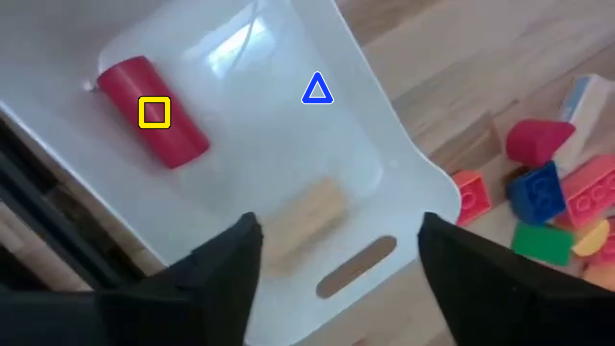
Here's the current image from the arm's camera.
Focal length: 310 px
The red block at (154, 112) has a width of 3cm.
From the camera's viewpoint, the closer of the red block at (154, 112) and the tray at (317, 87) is the red block.
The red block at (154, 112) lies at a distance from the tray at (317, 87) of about 10cm.
